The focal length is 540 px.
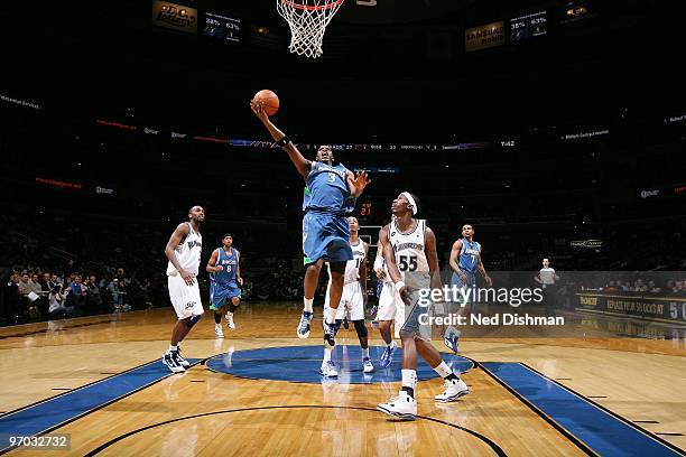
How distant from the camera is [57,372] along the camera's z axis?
6.69 metres

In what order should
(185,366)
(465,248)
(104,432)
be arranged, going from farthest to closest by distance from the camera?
(465,248), (185,366), (104,432)

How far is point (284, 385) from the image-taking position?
5.88m

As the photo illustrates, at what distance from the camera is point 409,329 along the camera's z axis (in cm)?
477

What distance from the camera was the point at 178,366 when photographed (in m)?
6.74

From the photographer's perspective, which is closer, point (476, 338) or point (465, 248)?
point (465, 248)

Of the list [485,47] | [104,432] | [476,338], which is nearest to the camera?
[104,432]

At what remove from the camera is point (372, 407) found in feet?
16.1

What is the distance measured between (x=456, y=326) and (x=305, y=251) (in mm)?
3980

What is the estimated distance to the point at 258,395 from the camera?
17.5 ft

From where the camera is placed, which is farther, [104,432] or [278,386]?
[278,386]

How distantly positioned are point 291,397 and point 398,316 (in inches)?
52.2

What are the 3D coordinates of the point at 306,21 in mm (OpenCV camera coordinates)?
(-797, -4527, 11797)

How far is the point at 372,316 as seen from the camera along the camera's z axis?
16.3m

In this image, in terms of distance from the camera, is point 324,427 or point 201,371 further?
point 201,371

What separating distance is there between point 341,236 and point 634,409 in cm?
321

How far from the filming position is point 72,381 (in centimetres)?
607

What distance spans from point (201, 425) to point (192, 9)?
75.3ft

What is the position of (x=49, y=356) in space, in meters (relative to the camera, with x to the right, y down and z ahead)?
(-4.40, 1.93, 8.09)

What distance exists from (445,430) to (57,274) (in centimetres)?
1656

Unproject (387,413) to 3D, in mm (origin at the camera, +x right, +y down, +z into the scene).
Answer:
(381, 1596, 4637)

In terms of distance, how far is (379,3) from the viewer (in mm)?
18266

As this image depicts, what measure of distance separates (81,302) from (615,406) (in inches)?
586
